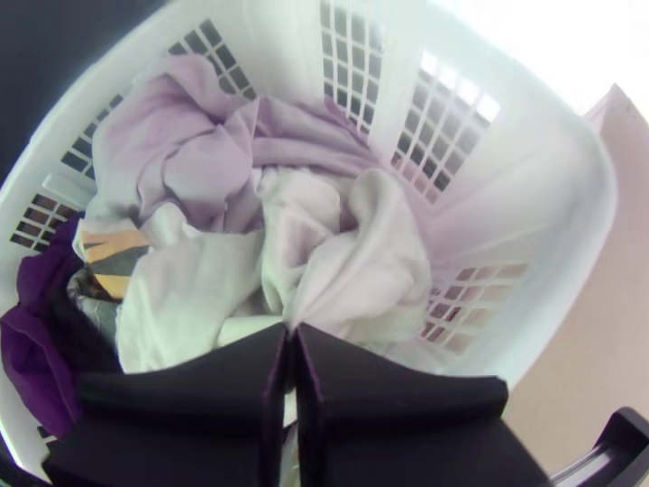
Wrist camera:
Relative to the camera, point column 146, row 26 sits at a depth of twenty-two centimetres.
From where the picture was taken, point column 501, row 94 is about nineteen centimetres away.
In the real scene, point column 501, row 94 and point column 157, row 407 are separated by twenty-six centimetres, point to point.
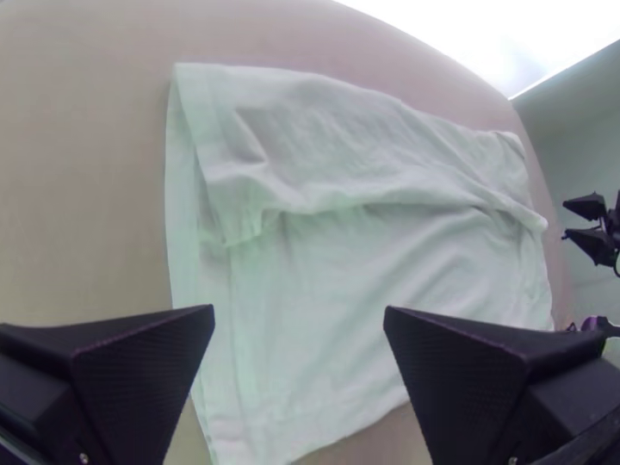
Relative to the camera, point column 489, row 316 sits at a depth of thirty-two centimetres.
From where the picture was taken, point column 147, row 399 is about six centimetres away.
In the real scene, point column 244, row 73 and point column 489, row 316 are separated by thirty-eight centimetres, point to point.
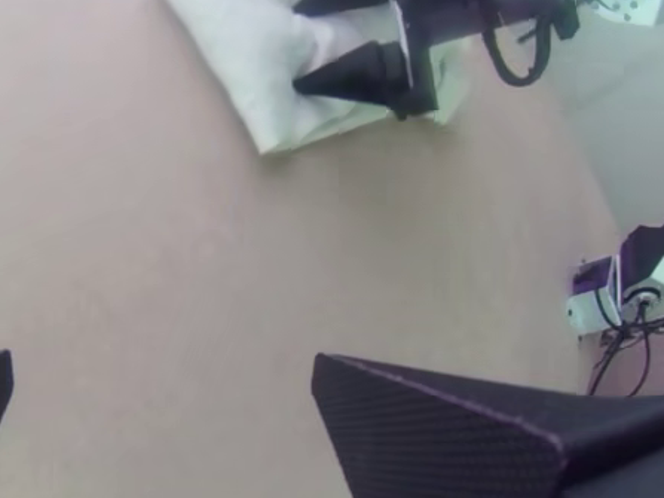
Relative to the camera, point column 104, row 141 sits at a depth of twenty-six centimetres.
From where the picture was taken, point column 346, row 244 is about thirty-six centimetres away.
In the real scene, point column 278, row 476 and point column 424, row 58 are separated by twenty-eight centimetres, point to point.
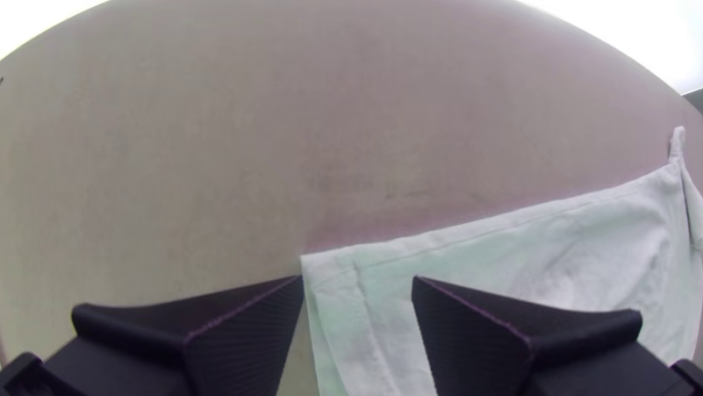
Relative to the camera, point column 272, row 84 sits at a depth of thirteen centimetres.
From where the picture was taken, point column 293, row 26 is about fourteen centimetres away.
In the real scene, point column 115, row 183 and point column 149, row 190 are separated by two centimetres, point to point.
